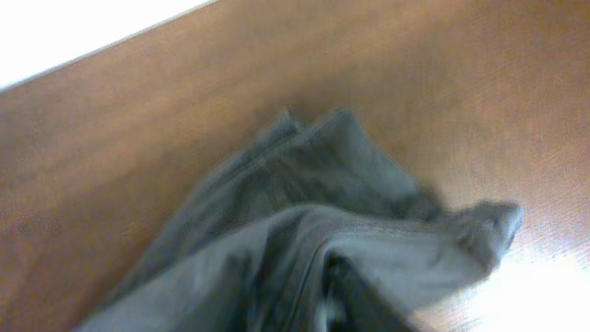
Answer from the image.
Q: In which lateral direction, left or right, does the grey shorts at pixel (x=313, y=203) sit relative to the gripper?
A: I'd say right.
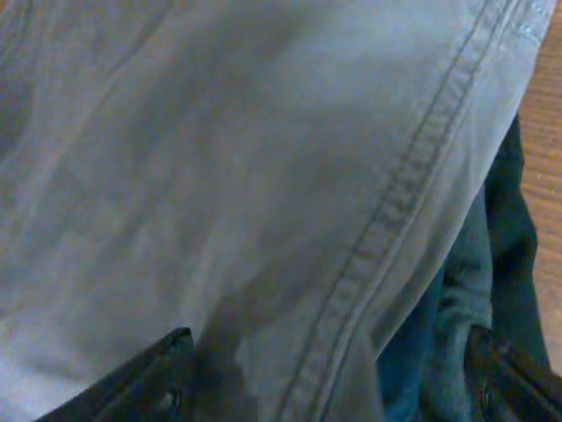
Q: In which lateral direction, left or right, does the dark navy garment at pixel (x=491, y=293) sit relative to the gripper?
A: I'd say right.
